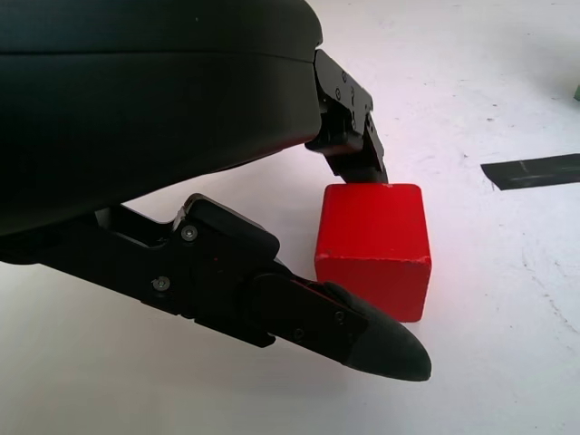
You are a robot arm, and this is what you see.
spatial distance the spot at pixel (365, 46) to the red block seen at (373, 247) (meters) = 0.280
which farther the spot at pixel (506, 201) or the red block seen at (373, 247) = spot at pixel (506, 201)
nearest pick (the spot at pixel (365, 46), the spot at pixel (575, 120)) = spot at pixel (575, 120)
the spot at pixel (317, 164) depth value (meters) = 0.255
